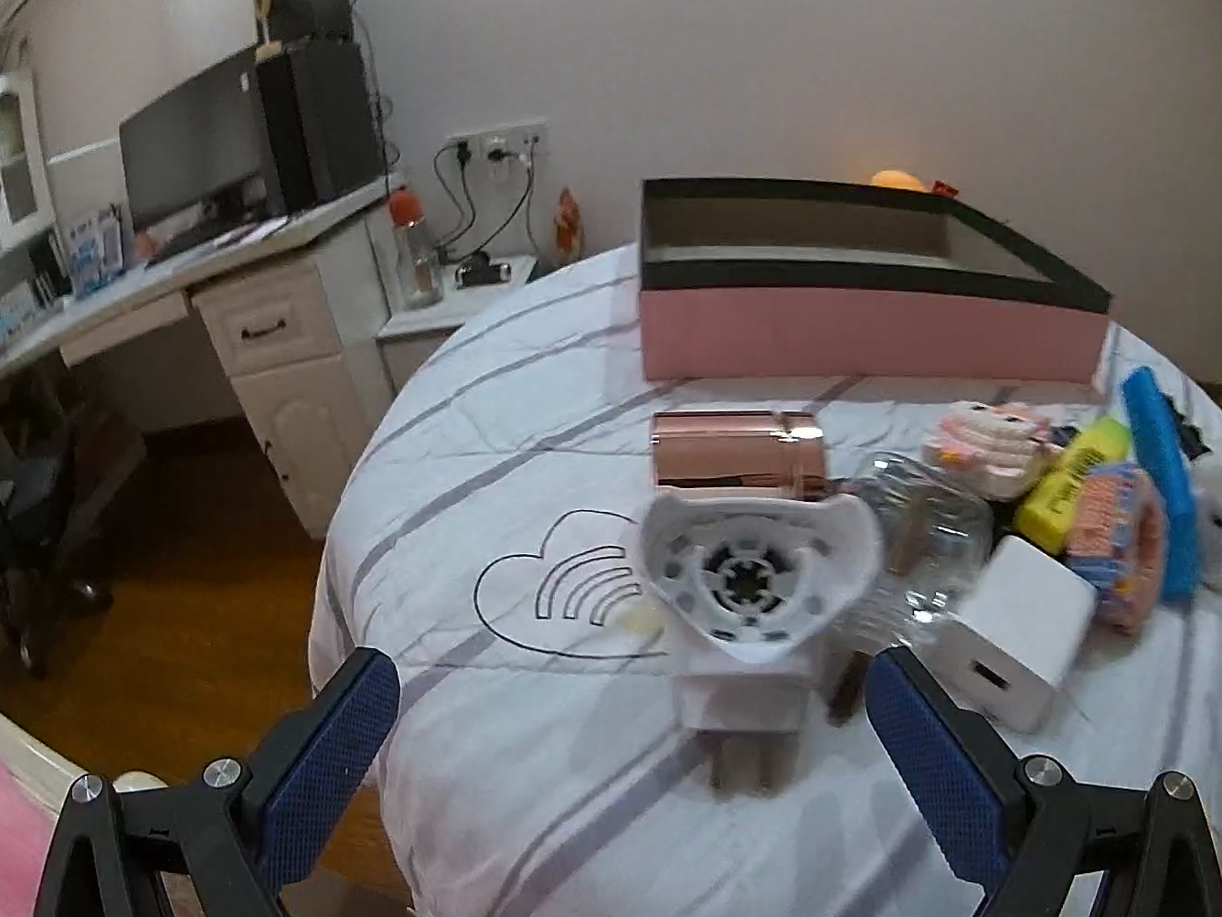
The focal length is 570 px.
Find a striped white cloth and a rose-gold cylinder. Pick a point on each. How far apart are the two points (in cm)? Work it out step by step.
Striped white cloth: pixel (550, 803), depth ≈ 11.7 cm
Rose-gold cylinder: pixel (738, 451), depth ≈ 14.9 cm
Offset in the image plane ≈ 9.7 cm
Depth offset = 14.9 - 11.7 = 3.2 cm
Total distance = √(offset in the image plane² + depth offset²) = √(9.7² + 3.2²) = 10.2 cm
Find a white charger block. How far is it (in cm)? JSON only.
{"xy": [1021, 629], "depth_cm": 11.4}
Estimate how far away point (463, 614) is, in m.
0.162
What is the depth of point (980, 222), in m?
0.350
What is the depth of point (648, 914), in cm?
9.5
